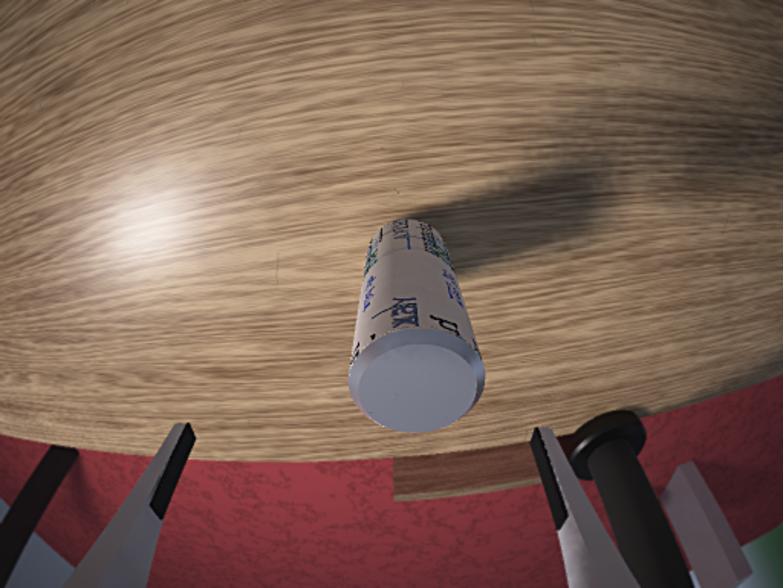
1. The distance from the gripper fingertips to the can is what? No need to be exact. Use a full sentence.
The distance separating the can from the fingertips is 0.04 meters.
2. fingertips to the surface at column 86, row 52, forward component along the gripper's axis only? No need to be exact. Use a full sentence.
Counting only the direction the gripper points, the surface at column 86, row 52 is ahead of the jaw tips by 0.17 meters.
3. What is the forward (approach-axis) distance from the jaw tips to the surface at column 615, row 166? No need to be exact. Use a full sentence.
Along where the gripper points, the separation between its tips and the surface at column 615, row 166 is 0.17 meters.
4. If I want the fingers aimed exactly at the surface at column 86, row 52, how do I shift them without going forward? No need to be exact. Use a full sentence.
The horizontal and vertical correction to target the surface at column 86, row 52 is 0.20 meters left and 0.15 meters up.
